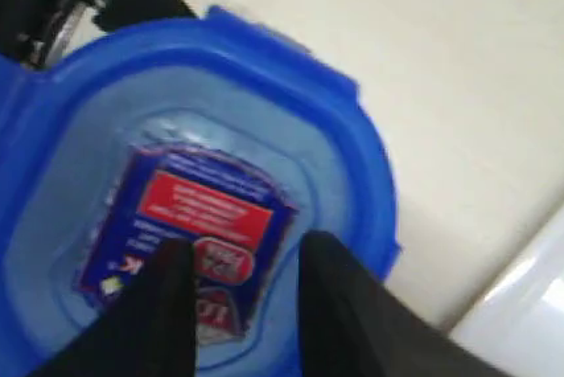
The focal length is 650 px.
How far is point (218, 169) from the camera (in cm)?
12.3
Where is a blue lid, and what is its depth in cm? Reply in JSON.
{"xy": [201, 131], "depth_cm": 12.4}
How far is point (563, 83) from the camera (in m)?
0.295
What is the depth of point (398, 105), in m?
0.305
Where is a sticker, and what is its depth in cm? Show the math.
Location: (189, 192)
Edges: (108, 209), (269, 273)
Span in the image = √((269 - 108)² + (273 - 209)²) = 173 px
Actual span ≈ 3.3 cm
Distance = focal length · actual span / span in the image = 650 · 3.3 / 173 = 12.4 cm
